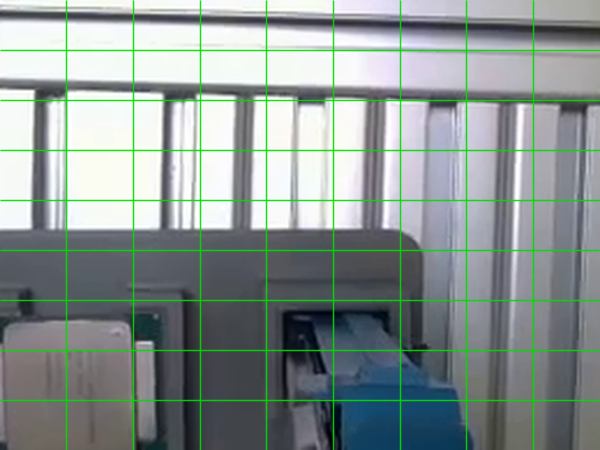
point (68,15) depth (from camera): 28cm
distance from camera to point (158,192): 28cm
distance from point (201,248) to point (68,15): 8cm
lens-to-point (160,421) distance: 26cm
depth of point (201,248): 27cm
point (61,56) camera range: 28cm
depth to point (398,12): 28cm
